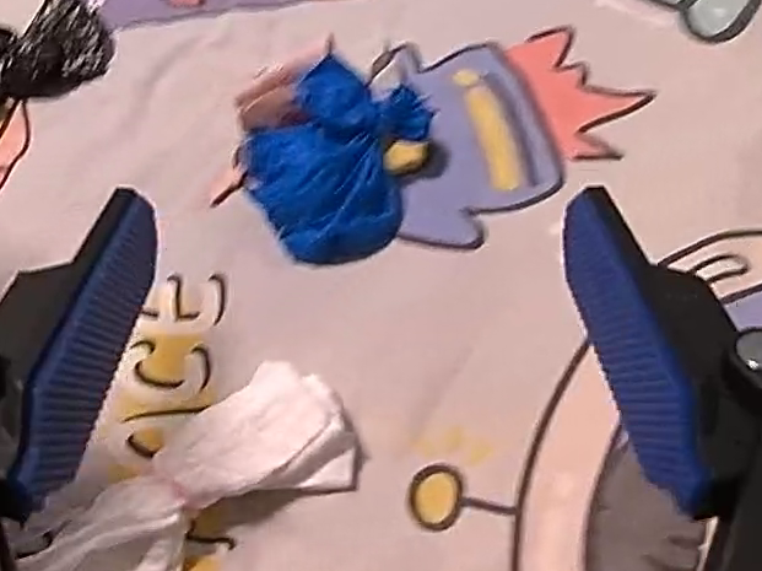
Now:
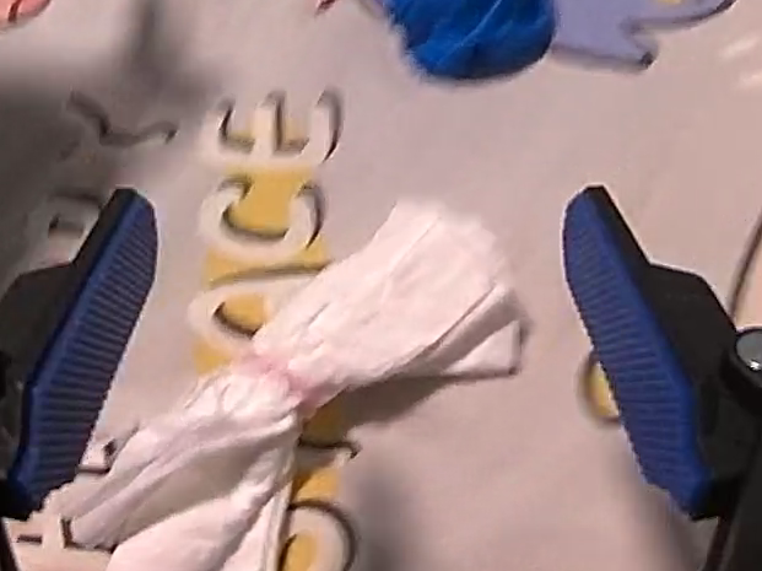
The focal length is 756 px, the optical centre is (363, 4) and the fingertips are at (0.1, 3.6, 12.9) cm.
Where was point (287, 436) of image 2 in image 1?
[176, 529]
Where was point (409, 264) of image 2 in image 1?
[265, 407]
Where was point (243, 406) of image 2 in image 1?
[143, 505]
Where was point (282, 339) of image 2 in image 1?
[172, 458]
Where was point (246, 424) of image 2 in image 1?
[144, 518]
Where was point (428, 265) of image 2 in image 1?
[280, 407]
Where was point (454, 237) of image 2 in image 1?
[300, 386]
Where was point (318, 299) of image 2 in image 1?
[200, 429]
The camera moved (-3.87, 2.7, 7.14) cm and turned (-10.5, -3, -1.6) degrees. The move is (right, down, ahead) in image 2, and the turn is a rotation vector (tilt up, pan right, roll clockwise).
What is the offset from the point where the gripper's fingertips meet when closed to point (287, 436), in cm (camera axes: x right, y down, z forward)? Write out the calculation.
Match in image 1: (176, 529)
Lens distortion: too large to triangulate
Depth by eye ≈ 17.4 cm
Right of the camera ≈ -2.0 cm
Down from the camera ≈ 11.3 cm
Offset = (right, down, depth) − fingertips = (-2.0, 11.3, 17.4) − (0.1, 3.6, 12.9) = (-2.1, 7.7, 4.5) cm
Between the fingers? no
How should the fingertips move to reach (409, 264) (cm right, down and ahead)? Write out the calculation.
Match in image 1: (265, 407)
Lens distortion: too large to triangulate
Depth by eye ≈ 20.0 cm
Right of the camera ≈ 1.3 cm
Down from the camera ≈ 7.2 cm
Offset = (right, down, depth) − fingertips = (1.3, 7.2, 20.0) − (0.1, 3.6, 12.9) = (1.2, 3.6, 7.1) cm
Between the fingers? no
